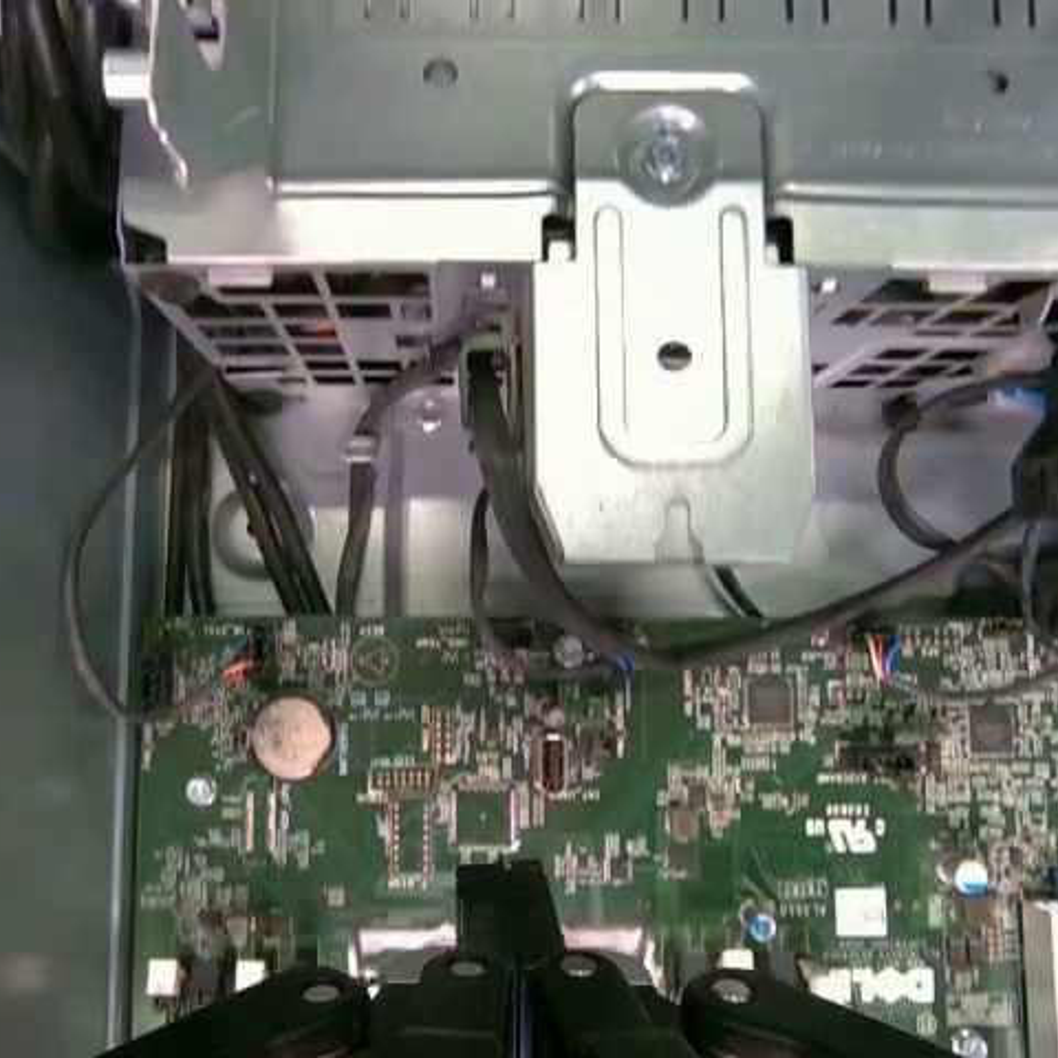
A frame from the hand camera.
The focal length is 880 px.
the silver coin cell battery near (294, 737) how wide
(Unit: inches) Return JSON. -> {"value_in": 0.8}
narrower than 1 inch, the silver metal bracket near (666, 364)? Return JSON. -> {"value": false}
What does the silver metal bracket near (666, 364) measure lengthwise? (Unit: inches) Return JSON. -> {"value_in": 3.3}
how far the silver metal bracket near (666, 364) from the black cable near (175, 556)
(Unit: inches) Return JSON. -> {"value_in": 5.8}
